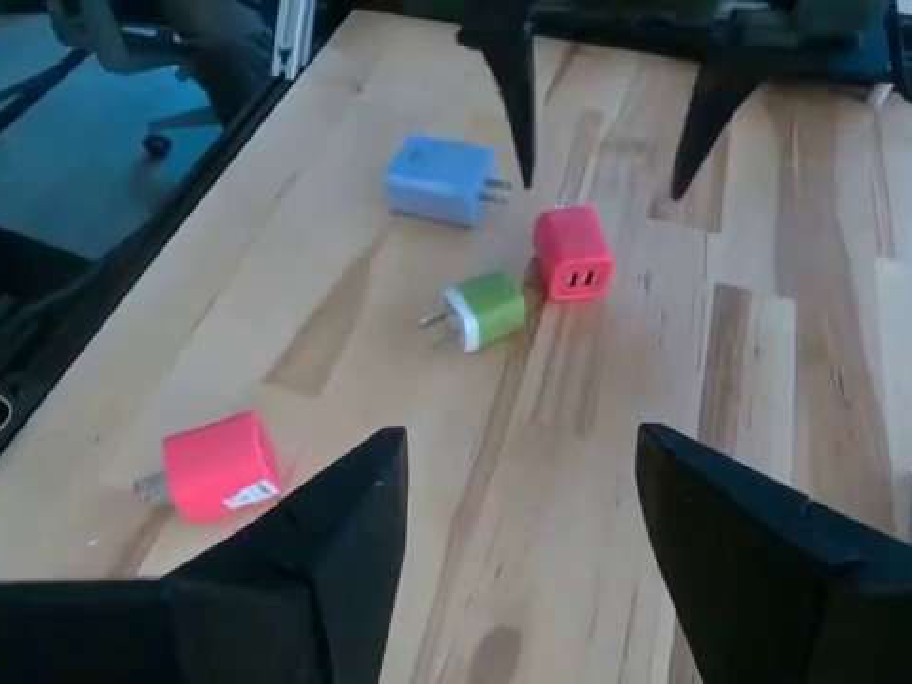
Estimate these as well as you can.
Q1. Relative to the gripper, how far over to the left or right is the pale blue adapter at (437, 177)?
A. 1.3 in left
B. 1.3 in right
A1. A

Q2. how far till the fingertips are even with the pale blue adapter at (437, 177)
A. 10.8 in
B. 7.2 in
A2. A

